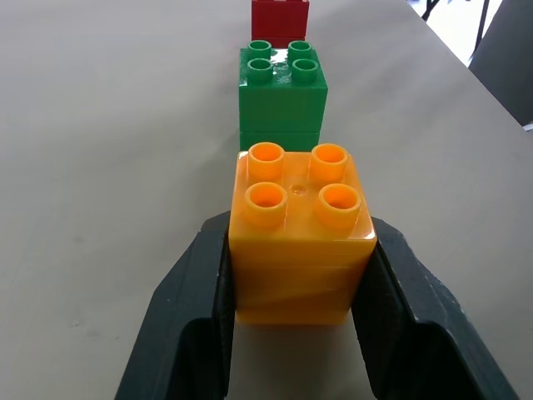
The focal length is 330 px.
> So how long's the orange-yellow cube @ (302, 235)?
about 0.047m
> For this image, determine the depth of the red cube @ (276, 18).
about 0.176m
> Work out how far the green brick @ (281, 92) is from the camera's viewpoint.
about 0.116m
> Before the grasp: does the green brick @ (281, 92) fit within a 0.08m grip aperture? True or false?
true
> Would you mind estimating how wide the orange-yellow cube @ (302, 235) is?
about 0.032m
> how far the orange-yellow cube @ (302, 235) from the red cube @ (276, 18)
about 0.150m
